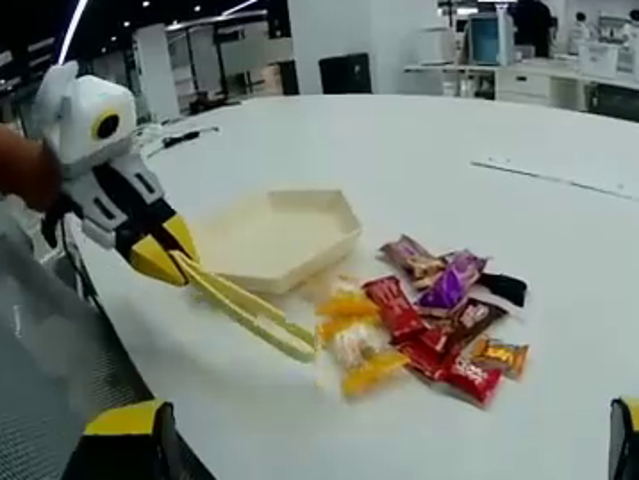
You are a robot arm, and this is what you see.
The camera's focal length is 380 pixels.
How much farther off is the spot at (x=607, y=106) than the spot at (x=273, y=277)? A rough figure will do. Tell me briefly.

79 in more distance.

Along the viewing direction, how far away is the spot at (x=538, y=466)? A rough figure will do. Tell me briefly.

Approximately 6 in.

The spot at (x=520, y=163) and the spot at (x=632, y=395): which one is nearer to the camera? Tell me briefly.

That would be the spot at (x=632, y=395).

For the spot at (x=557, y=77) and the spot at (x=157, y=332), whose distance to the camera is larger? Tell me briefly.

The spot at (x=557, y=77) is deeper.

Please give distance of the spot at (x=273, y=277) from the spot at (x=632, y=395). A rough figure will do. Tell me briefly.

It's about 12 in.

